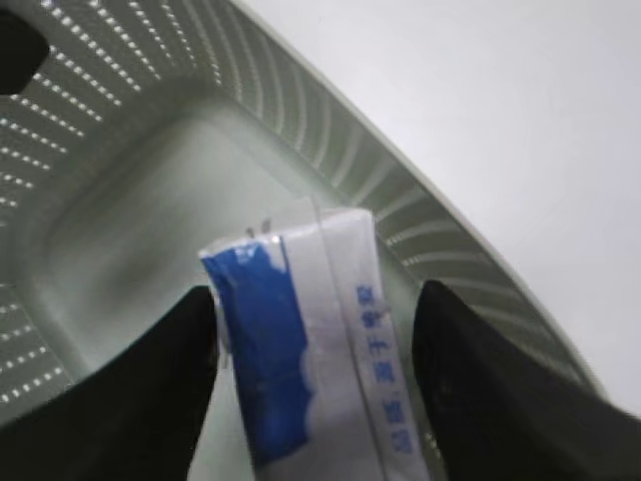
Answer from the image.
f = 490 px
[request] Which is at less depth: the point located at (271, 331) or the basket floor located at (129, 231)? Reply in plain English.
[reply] Depth-wise, of the point located at (271, 331) and the basket floor located at (129, 231), the nearer is the point located at (271, 331).
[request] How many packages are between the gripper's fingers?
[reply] Just one
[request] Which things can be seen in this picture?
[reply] There is a blue and white package, a pale basket with slotted sides, dark gripper fingers and a white surface.
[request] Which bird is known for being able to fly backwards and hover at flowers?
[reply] The hummingbird
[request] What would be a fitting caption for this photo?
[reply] A dark gripper holds a blue and white package over a pale slotted basket.
